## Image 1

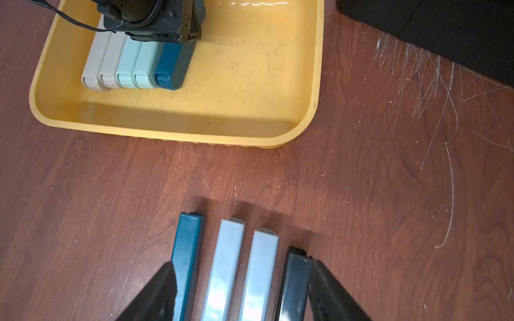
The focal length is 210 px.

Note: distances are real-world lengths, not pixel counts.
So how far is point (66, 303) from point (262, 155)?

Close to 30.7 cm.

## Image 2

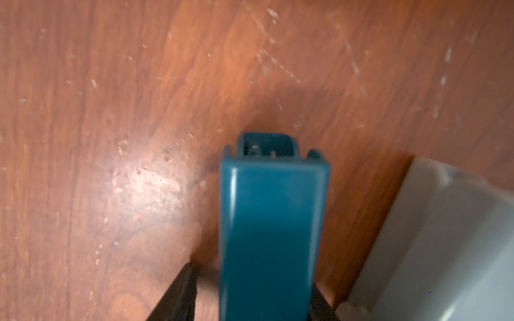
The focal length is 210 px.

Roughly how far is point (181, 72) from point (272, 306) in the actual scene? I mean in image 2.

Somewhere around 7.9 cm.

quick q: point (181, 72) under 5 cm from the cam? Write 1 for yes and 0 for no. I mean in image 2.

0

